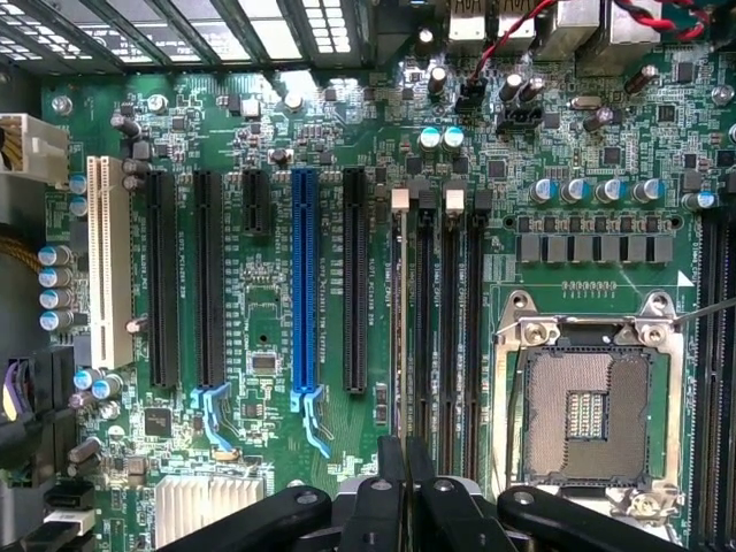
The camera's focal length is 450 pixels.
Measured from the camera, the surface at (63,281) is 19.2 centimeters away.
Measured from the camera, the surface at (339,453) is 19.4 centimeters away.
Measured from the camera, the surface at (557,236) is 18.0 centimeters away.
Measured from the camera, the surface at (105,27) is 16.8 centimeters away.
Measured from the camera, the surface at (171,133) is 19.1 centimeters away.
